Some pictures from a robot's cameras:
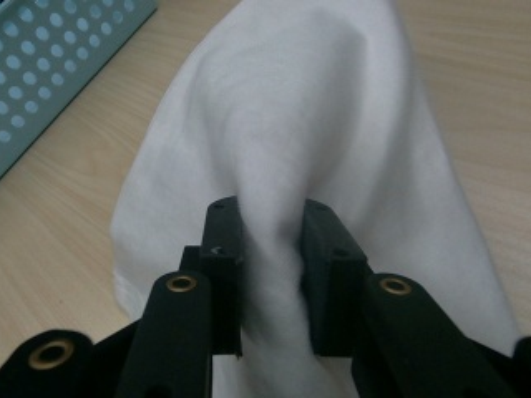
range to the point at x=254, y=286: 3.2 in.
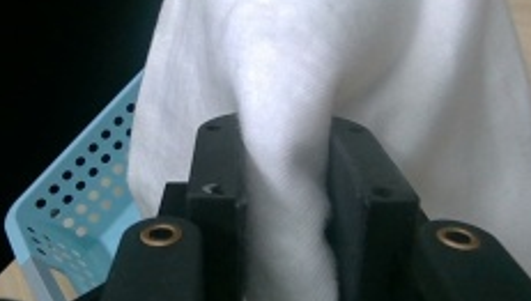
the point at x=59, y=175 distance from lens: 15.6 in.
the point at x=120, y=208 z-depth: 17.3 in.
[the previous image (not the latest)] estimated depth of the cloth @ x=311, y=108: 3.5 in.
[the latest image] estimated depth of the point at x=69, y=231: 16.4 in.
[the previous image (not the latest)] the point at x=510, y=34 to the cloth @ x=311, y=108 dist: 7.6 in.
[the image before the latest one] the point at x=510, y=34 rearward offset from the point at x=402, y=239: 3.6 in.
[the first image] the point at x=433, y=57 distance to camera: 8.8 in.
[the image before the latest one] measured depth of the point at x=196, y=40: 11.5 in.
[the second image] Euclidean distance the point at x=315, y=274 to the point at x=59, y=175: 14.2 in.
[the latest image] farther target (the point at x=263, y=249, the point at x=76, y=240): The point at x=76, y=240.
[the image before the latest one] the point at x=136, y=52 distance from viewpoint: 12.0 in.
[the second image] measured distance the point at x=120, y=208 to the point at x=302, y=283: 15.1 in.
